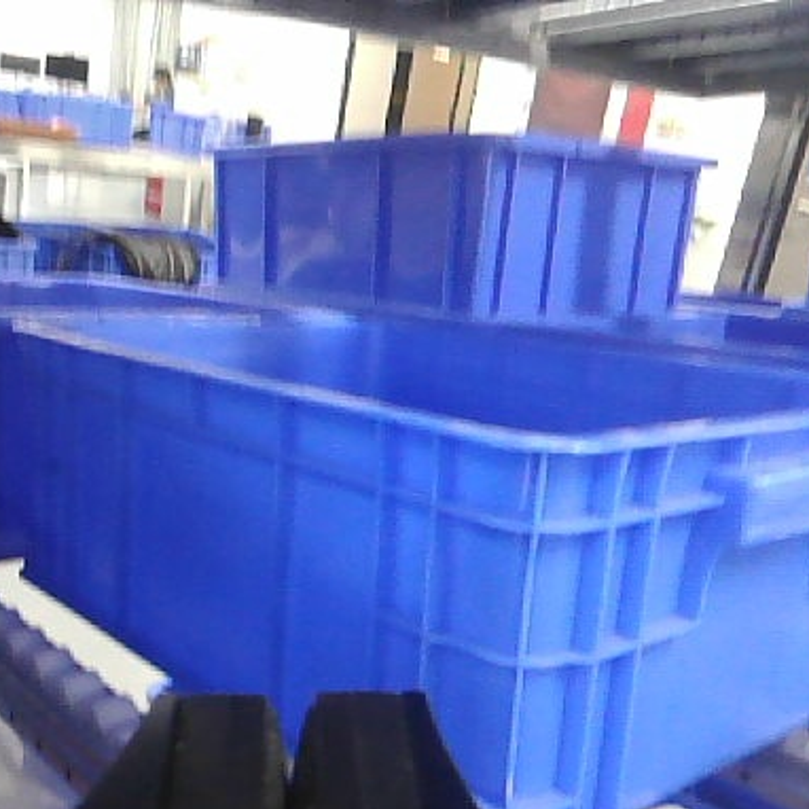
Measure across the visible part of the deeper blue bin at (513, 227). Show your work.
Actual size ≈ 49.3 cm
Opposite edges: (219, 227), (689, 227)
Apparent size = 689 - 219 = 470 px
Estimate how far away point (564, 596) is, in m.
0.361
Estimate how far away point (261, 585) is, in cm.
45.6
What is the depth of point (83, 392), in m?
0.573
